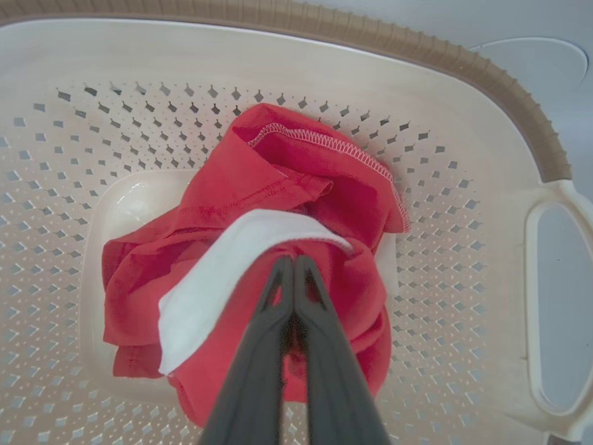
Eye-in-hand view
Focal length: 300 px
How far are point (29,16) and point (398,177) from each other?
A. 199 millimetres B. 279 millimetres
A.
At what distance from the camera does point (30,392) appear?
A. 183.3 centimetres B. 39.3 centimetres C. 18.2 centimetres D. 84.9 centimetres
C.
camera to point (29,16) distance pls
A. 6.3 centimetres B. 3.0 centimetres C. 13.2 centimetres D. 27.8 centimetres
C.
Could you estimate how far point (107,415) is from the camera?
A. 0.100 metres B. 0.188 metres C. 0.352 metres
B.
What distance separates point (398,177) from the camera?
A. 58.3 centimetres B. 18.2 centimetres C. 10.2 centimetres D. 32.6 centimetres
B.
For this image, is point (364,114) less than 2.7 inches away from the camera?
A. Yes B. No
B.
